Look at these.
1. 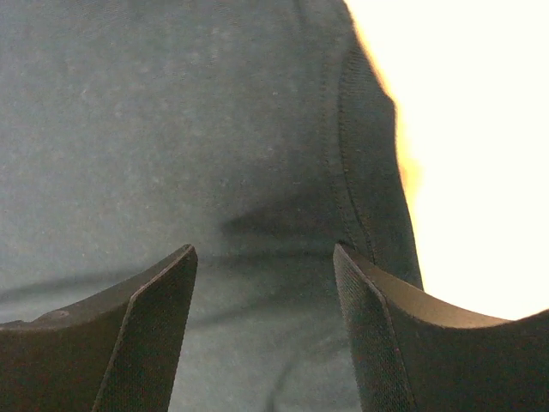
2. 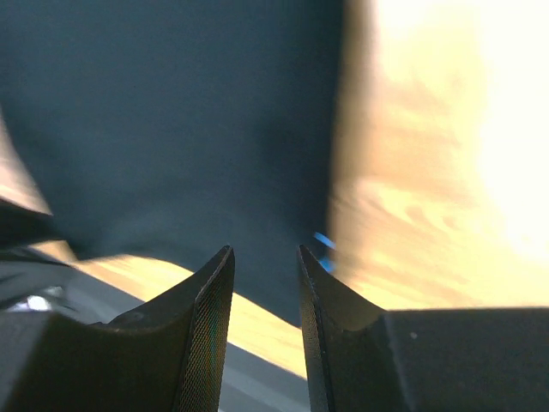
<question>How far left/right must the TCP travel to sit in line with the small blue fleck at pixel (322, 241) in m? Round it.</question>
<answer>right 0.03 m</answer>
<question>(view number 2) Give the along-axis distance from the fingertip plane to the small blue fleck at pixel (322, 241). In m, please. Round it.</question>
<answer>0.04 m</answer>
